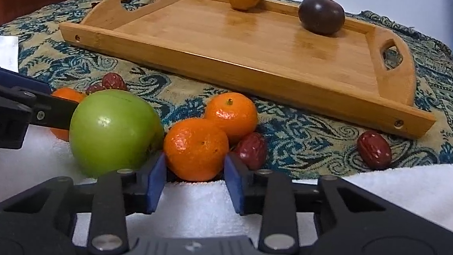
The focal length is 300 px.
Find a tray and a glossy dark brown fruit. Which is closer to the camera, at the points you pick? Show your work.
Tray: pixel (260, 52), depth ≈ 30.3 cm
Glossy dark brown fruit: pixel (252, 149), depth ≈ 17.8 cm
Compare the depths: 17.8 < 30.3
Closer to the camera: glossy dark brown fruit
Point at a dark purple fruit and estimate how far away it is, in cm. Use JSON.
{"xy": [322, 16], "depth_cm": 35.2}
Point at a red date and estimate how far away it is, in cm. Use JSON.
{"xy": [375, 151], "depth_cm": 17.3}
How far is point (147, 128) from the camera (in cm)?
15.3
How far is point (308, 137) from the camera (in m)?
0.21
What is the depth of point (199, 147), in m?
0.15
